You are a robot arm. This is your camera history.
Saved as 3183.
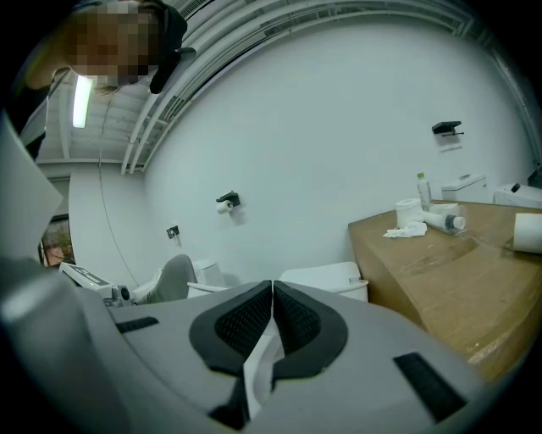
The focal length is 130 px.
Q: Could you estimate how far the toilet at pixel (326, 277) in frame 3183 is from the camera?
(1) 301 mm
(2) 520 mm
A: 2
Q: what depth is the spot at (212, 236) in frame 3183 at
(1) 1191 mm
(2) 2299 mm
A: 1
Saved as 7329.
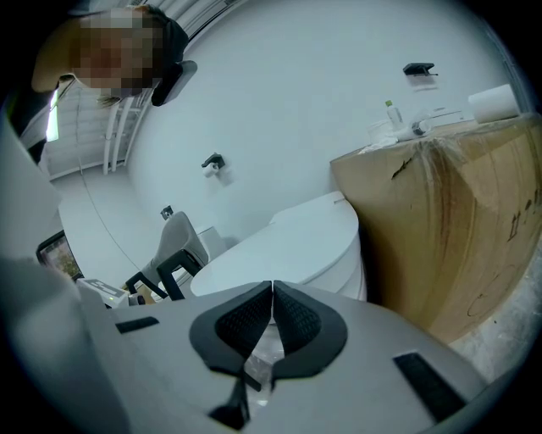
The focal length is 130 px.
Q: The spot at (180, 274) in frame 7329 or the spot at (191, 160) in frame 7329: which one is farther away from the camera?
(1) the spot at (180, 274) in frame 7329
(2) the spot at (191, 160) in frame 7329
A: 2
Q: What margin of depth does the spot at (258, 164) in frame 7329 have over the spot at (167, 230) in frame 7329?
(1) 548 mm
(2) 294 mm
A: 2
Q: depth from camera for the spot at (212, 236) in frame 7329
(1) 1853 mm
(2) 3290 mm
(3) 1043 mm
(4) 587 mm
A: 3
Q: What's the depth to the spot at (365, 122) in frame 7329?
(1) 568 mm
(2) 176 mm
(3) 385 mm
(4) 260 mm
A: 1
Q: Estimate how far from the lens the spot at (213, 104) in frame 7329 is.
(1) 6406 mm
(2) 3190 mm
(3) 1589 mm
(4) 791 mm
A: 4
